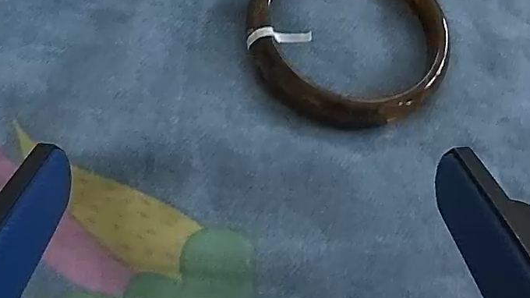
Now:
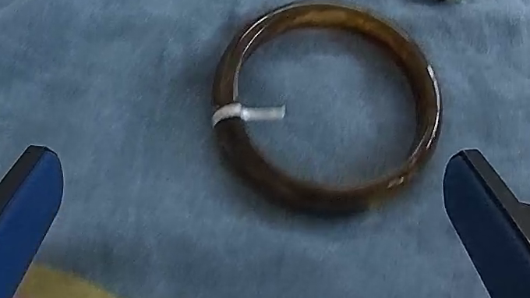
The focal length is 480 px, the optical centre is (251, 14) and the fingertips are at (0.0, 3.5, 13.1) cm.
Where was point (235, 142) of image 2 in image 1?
[269, 60]
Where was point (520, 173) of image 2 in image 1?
[520, 103]
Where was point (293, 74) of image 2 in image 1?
[318, 7]
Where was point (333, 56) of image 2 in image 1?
out of view
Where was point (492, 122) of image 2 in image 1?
[495, 58]
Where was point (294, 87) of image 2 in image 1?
[318, 18]
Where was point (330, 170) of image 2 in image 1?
[353, 89]
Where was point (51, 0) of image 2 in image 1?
out of view
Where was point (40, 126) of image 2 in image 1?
[87, 48]
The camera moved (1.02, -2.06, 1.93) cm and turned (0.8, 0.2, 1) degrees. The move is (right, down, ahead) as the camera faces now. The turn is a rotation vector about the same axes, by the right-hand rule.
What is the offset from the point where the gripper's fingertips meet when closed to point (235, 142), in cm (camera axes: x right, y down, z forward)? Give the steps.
In image 1: (269, 60)
Lens distortion: small
With the camera's turn undone = (269, 60) rotated by (-0.8, -0.2, -1) degrees = (268, 66)
Disparity in y = 66 - 142 = -76 px
Pixels from centre = 66 - 14 = 52 px
Depth = (focal length * move down - pixels from centre * move ahead) / disparity = (480 * (-2.06) - 52 * 1.93) / (-76) = (-988.8 - 100.36) / (-76) = -1089.16 / (-76) = 14.3 cm
Right of the camera = (x - centre x) * depth / focal length = (235 - 251) * 14.3 / 480 = -0.5 cm
Down from the camera = (y - centre y) * depth / focal length = (142 - 14) * 14.3 / 480 = 3.8 cm
Offset = (right, down, depth) - fingertips = (-0.5, 3.8, 14.3) - (0.0, 3.5, 13.1) = (-0.5, 0.3, 1.2) cm
Between the fingers? maybe
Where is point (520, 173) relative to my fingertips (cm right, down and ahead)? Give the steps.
In image 1: (520, 103)
Lens distortion: too large to triangulate
Estimated depth ≈ 14.3 cm
Right of the camera ≈ 9.4 cm
Down from the camera ≈ 5.6 cm
Offset = (right, down, depth) - fingertips = (9.4, 5.6, 14.3) - (0.0, 3.5, 13.1) = (9.4, 2.1, 1.2) cm
Between the fingers? no
